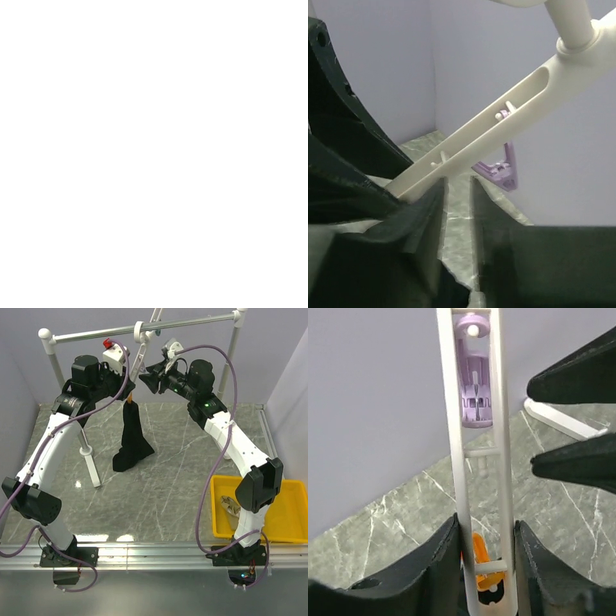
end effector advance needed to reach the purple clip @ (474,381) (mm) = 30
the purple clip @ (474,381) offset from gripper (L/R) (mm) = left 6
